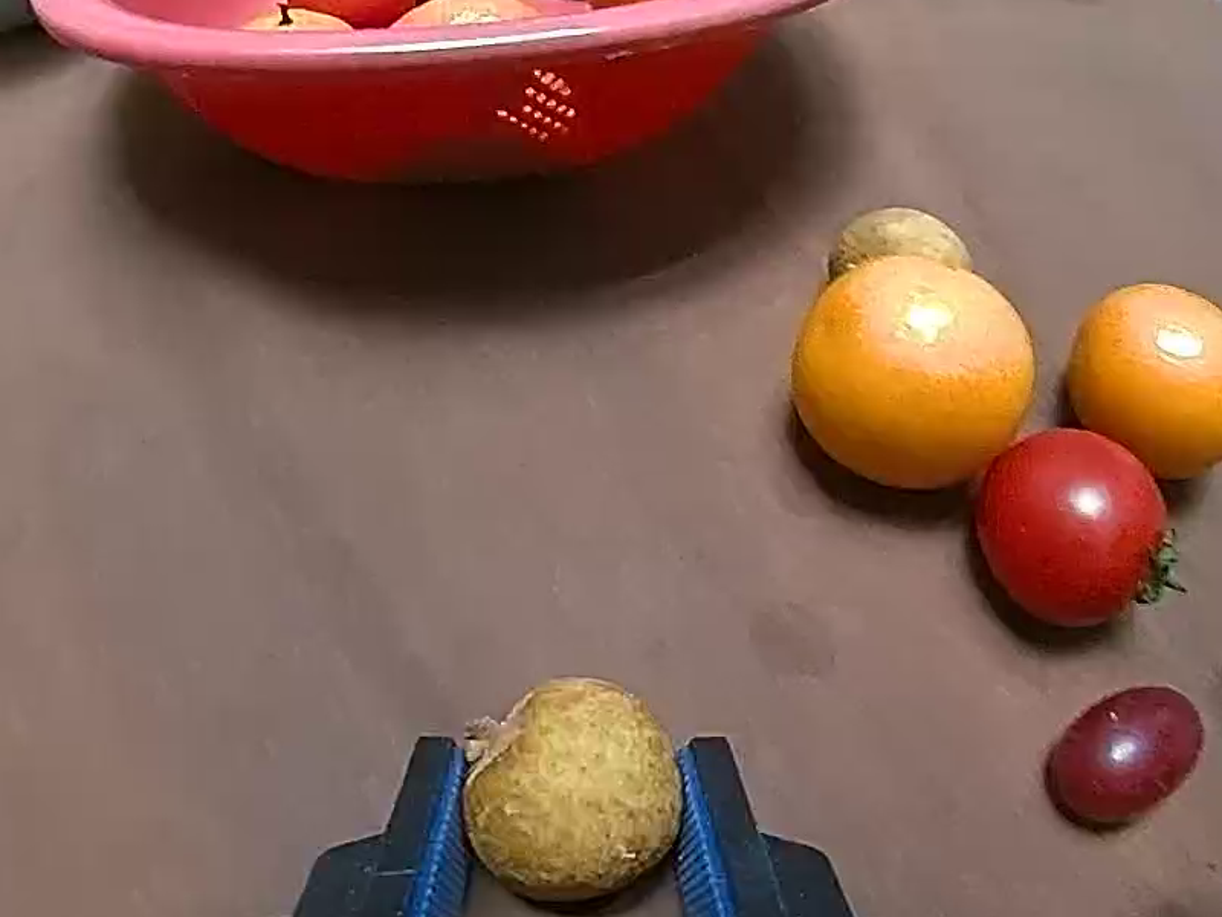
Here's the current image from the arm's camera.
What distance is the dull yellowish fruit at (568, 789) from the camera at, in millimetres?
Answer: About 105 mm from the camera.
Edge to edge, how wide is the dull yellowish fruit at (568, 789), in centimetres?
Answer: Roughly 2.6 cm.
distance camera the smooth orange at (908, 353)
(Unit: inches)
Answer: Estimated at 5.1 in.
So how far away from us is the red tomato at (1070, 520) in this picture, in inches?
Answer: Approximately 5.0 in.
